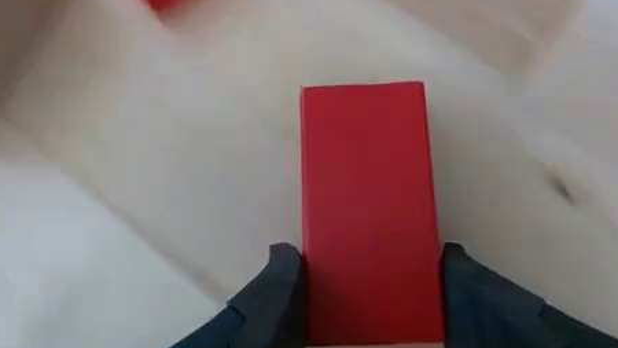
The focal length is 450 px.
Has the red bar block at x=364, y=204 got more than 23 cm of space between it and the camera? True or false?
false

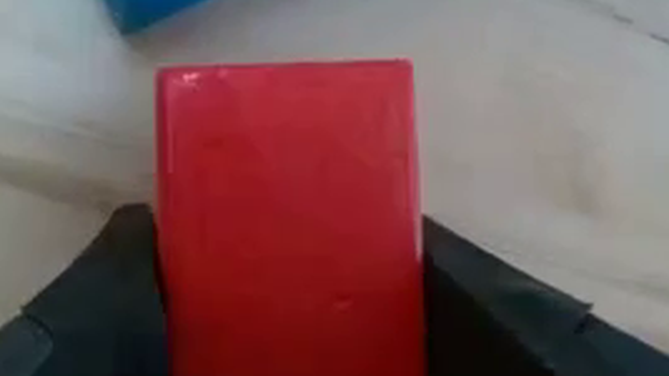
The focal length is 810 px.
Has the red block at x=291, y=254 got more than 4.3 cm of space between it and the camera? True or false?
true

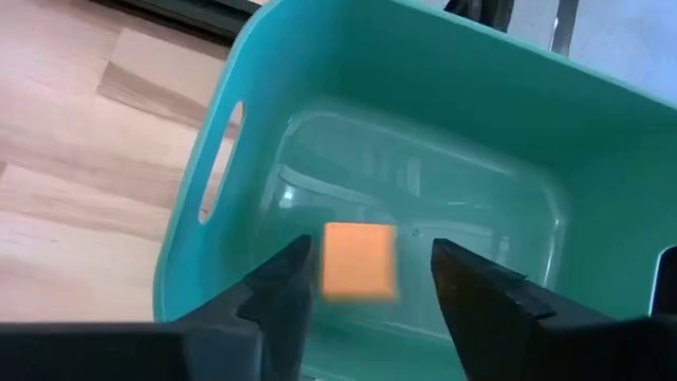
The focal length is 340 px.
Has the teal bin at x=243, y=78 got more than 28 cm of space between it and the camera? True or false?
false

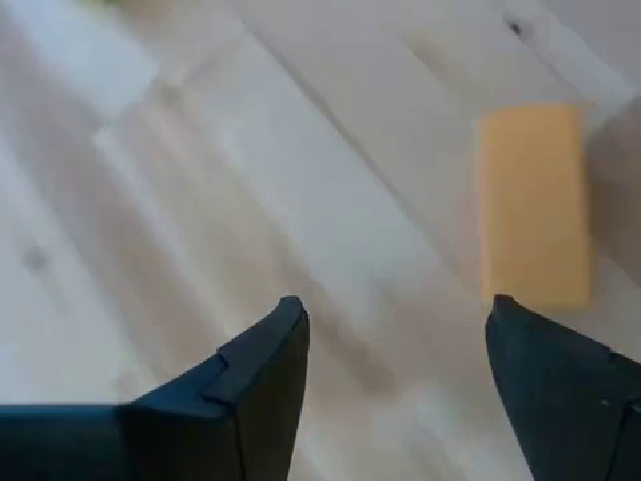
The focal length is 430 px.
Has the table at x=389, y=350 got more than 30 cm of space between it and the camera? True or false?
false

